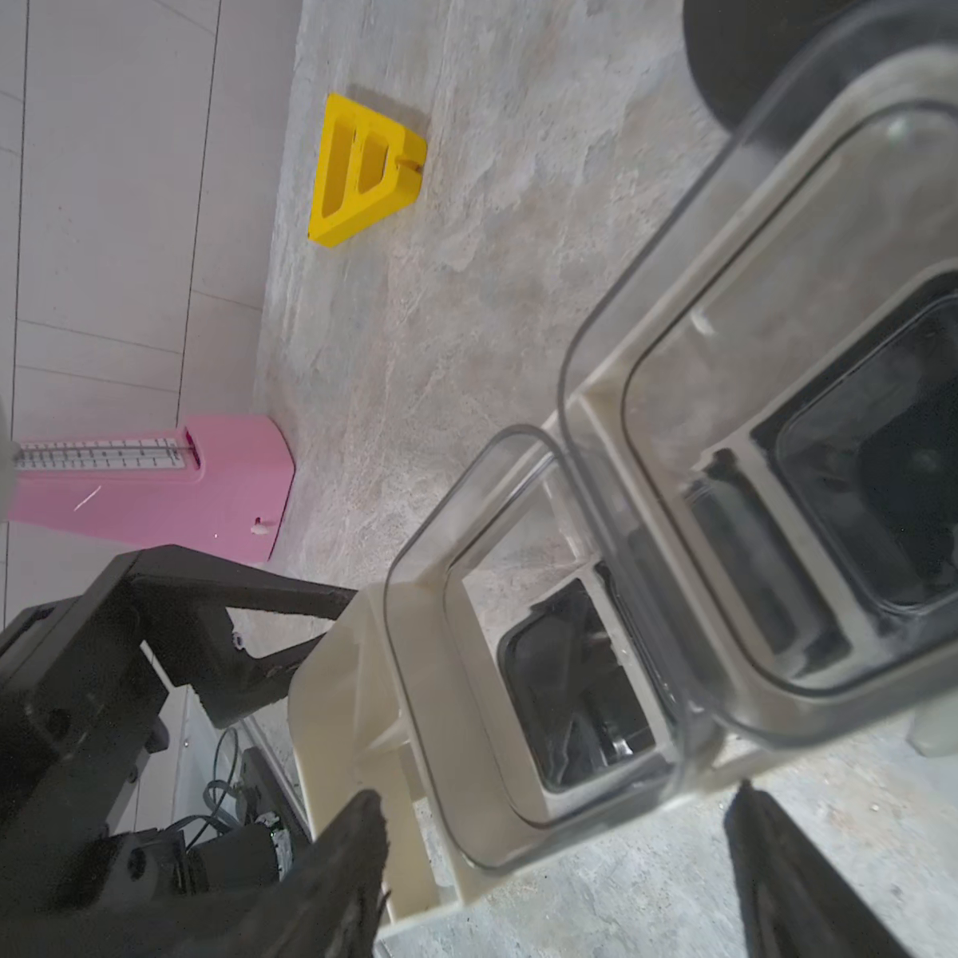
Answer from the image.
[request] The yellow triangle block seen at (x=372, y=154) sideways from the fingers: how far in cm? Roughly is fine. Answer in JSON. Use signs: + is left.
[reply] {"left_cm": 13}
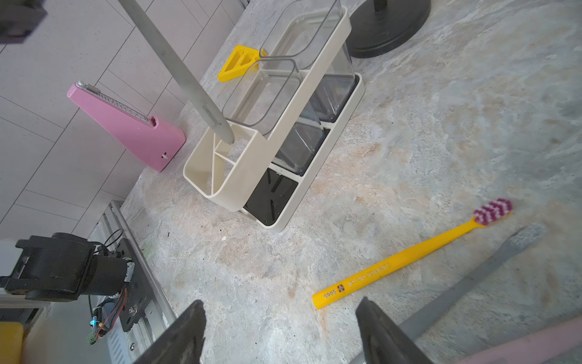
[request] The grey toothbrush seen at (x=417, y=324) sideways from the fingers: how far in cm? Roughly is fine. Answer in JSON. Count left as positive.
[reply] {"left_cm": -11}
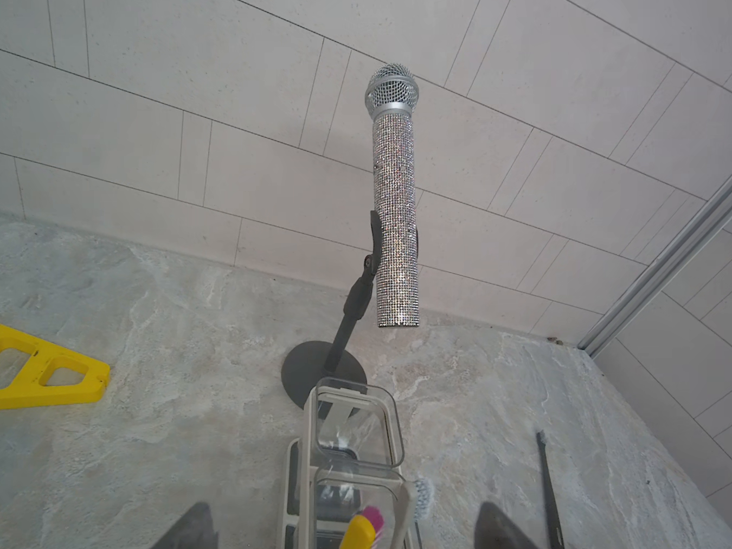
[request] The yellow brush seen at (x=365, y=524) sideways from the fingers: how far in cm? Roughly is fine. Answer in JSON. Count left as positive.
[reply] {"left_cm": -1}
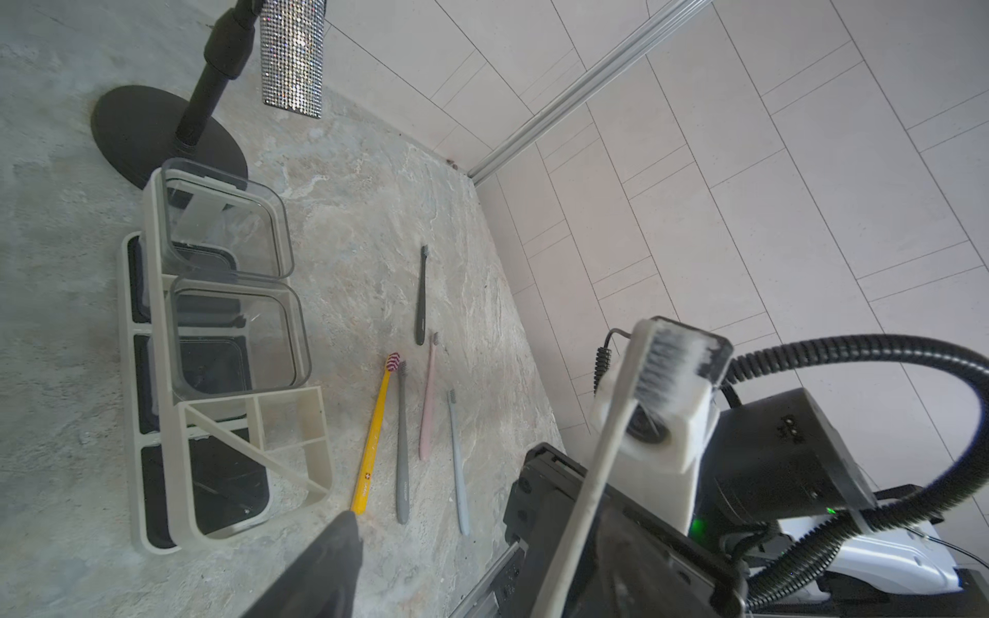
[request] The black round stand seen at (x=135, y=119) sideways from the fingers: how far in cm? Roughly is fine. Answer in JSON. Count left as positive.
[reply] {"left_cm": 29}
